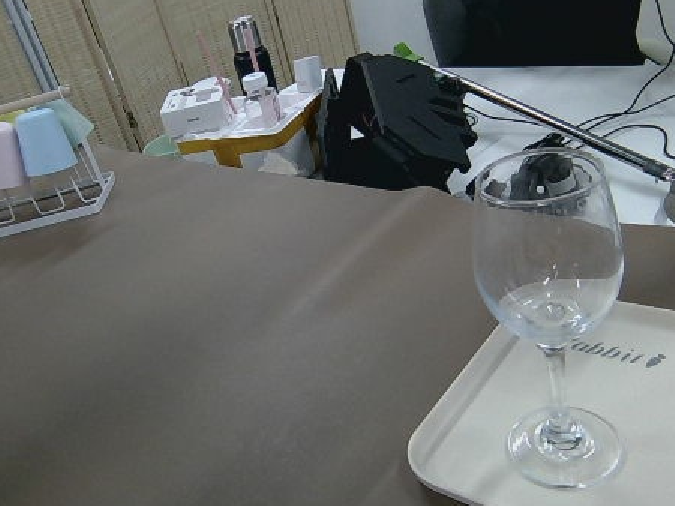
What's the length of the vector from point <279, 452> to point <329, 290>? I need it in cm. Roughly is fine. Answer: 21 centimeters.
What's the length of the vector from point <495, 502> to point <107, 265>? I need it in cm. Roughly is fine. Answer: 59 centimeters.
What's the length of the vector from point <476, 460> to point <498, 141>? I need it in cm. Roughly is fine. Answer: 78 centimeters.
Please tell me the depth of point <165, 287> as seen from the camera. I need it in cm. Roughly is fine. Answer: 77 centimeters.
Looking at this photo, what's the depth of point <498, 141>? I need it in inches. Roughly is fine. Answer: 45 inches.
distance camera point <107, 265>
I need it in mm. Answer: 855 millimeters.
